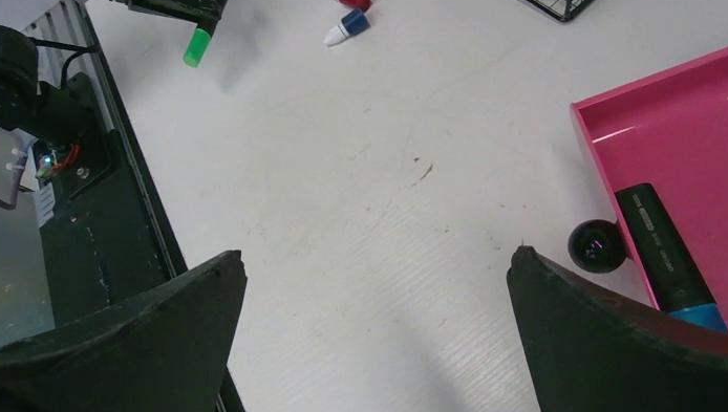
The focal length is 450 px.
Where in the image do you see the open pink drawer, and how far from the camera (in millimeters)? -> [712, 151], 252 mm
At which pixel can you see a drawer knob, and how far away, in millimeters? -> [599, 247], 240 mm
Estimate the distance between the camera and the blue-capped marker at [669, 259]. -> Depth: 232 mm.
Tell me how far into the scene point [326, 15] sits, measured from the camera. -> About 512 mm.
